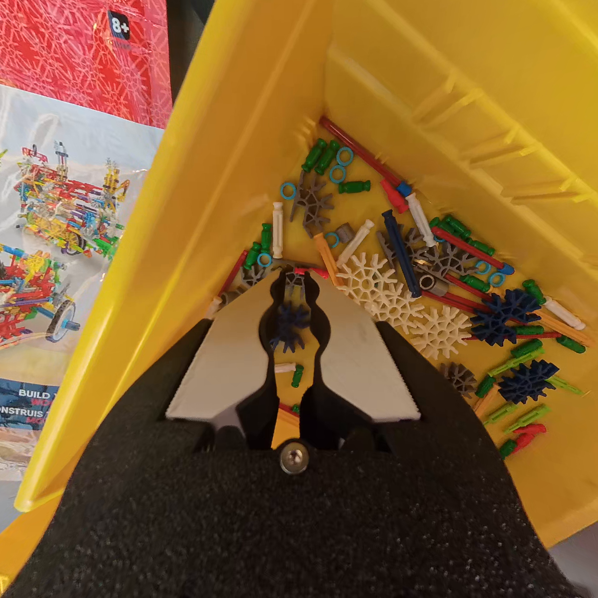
Find the distance between point x=133, y=173 and the camera. Report lengths in m.
0.148 m

Looking at this photo, what's the depth of point x=365, y=91? Report lengths in m.
0.093 m

Camera-wise, point x=504, y=124 or point x=22, y=100, which is closer?
point x=504, y=124

Tell me the distance from the viewpoint to point x=540, y=103. Report lengths in m.
0.060 m

